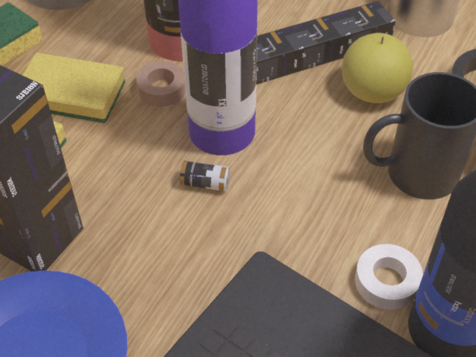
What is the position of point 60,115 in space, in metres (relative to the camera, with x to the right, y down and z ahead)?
(-0.206, -0.073, 0.883)

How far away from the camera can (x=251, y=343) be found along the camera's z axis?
687 mm

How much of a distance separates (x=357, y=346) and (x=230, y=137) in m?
0.267

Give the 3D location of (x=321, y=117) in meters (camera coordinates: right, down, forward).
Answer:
(0.097, -0.071, 0.881)

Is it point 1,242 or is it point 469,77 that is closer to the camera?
point 1,242

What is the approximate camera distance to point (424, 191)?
0.794 metres

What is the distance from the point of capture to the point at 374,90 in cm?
85.1

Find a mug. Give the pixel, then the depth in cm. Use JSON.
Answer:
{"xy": [425, 143], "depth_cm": 74.2}

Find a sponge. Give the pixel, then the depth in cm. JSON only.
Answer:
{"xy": [77, 85], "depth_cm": 87.9}

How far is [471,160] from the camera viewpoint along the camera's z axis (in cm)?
83.8

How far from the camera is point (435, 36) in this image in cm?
96.9

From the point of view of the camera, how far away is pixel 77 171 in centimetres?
83.1

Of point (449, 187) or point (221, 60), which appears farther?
point (449, 187)

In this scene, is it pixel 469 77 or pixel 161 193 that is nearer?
pixel 161 193

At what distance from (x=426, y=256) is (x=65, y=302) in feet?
1.171

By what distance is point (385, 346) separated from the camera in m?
0.685

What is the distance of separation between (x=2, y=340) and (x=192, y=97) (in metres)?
0.303

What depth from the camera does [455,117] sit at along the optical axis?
798mm
